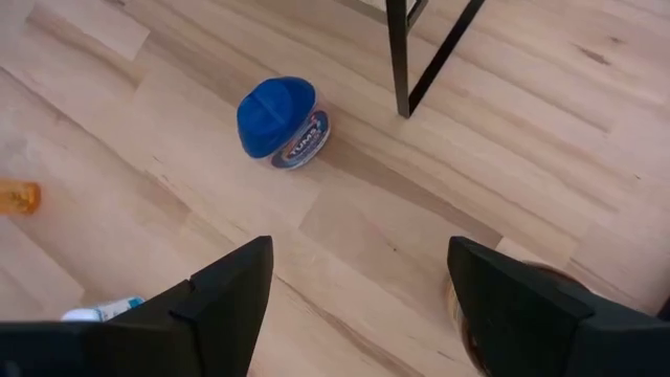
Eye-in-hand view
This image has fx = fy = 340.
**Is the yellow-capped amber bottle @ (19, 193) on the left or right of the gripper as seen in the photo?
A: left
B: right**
A: left

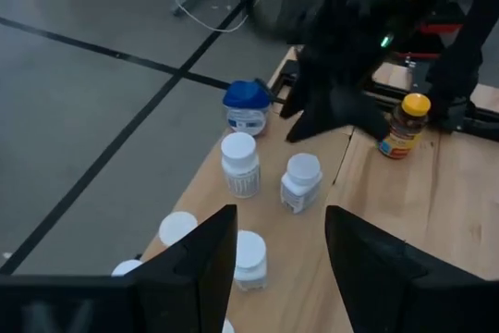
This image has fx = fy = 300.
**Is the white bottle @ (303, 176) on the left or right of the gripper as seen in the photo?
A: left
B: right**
B: right

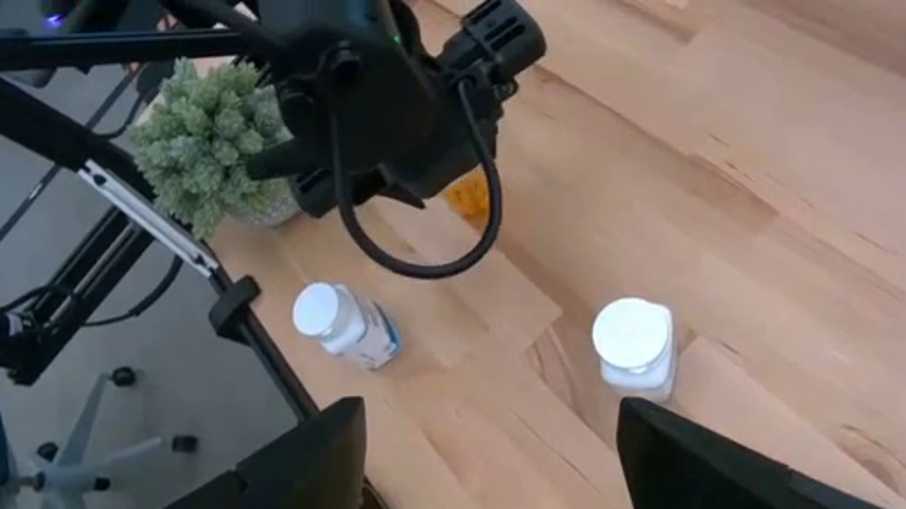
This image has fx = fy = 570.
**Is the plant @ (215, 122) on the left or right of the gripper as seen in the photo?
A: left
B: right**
A: left

